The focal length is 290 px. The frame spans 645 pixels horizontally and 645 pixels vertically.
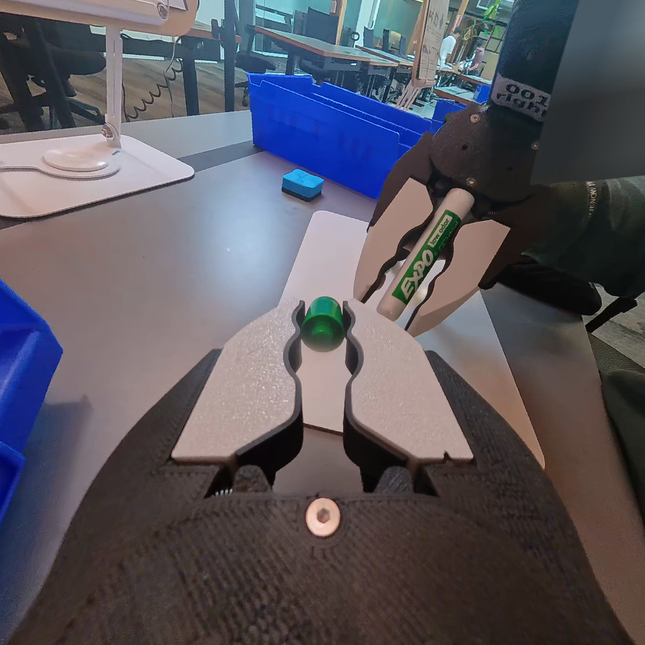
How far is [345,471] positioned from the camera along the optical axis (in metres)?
0.180

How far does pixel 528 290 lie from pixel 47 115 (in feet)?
9.666

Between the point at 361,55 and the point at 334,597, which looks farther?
the point at 361,55

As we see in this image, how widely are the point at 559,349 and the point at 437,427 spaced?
33.8cm

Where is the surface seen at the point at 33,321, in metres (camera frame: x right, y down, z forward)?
(-0.146, 0.000, 0.145)

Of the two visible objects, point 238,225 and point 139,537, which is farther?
point 238,225

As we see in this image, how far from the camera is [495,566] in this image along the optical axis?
44mm

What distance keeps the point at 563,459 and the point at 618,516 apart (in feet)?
0.137

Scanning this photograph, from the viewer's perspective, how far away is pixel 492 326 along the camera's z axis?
315mm

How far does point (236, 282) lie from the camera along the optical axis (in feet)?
0.905

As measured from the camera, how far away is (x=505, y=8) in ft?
16.092

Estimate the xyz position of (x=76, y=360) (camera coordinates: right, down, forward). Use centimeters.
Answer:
(-16.4, 2.5, 19.1)

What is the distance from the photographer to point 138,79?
298.5 cm

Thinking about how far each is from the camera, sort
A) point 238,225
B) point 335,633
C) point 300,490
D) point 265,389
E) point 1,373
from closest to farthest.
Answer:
point 335,633, point 265,389, point 1,373, point 300,490, point 238,225

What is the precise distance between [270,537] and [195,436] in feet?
0.100

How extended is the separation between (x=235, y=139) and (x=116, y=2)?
290mm

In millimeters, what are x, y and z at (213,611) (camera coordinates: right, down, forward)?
(-15, 40, 40)

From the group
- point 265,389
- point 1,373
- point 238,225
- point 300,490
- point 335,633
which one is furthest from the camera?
point 238,225

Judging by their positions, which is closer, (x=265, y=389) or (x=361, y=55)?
(x=265, y=389)

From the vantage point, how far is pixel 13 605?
117 mm

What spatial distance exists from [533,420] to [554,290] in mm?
217

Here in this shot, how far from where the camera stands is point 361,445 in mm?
72

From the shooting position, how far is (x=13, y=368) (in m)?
0.131
